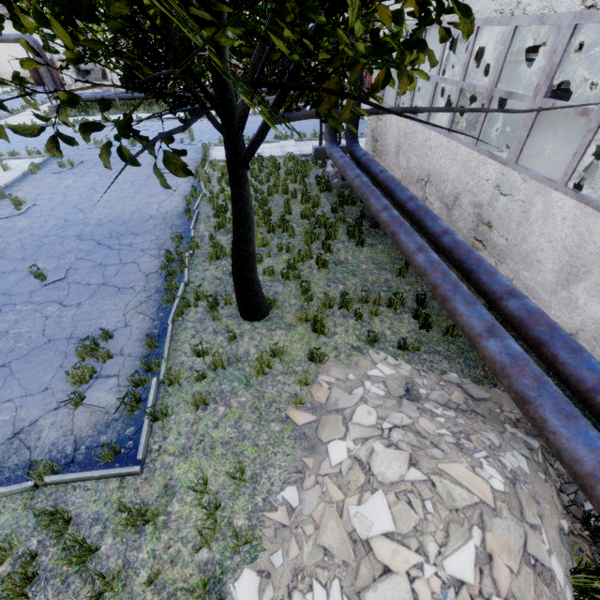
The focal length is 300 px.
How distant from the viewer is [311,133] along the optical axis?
61.7 ft

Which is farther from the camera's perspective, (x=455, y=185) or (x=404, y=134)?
(x=404, y=134)

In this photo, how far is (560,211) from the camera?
561 centimetres

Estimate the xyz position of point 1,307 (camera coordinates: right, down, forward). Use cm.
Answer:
(-752, 18, 756)

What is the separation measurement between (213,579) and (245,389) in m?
2.65

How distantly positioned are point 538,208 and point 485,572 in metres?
6.22

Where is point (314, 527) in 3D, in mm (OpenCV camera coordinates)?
(183, 2864, 3779)

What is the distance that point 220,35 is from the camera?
9.86 ft

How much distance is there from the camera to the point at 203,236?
10.0m

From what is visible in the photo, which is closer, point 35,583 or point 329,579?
point 329,579

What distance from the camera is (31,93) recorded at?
2566 millimetres

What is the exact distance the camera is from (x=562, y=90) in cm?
1436

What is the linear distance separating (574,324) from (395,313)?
3.25 meters

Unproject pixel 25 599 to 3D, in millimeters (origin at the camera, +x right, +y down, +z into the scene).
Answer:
(-3294, 3598, 3604)

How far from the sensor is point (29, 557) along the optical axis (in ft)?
12.8

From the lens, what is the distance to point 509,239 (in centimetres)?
683

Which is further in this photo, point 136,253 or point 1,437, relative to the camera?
point 136,253

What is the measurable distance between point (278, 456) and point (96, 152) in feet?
67.5

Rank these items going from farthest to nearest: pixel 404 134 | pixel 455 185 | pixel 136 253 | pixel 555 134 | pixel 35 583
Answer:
pixel 404 134
pixel 136 253
pixel 455 185
pixel 555 134
pixel 35 583

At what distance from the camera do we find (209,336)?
670 cm

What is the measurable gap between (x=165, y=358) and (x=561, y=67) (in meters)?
9.14

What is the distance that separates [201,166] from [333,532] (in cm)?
1577

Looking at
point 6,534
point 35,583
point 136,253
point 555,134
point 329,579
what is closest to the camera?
point 329,579
